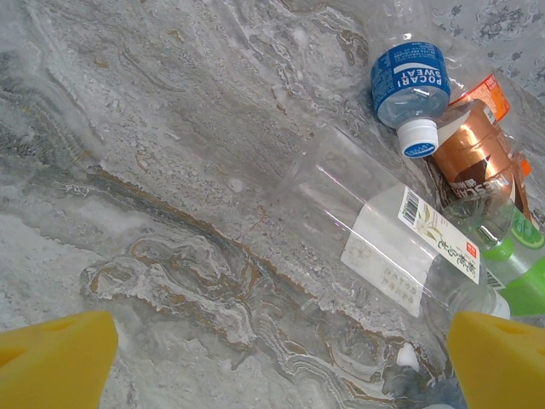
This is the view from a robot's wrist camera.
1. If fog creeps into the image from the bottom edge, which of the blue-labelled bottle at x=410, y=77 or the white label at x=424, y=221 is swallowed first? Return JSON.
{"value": "the white label"}
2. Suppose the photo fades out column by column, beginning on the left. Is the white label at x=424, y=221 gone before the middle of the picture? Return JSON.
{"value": "no"}
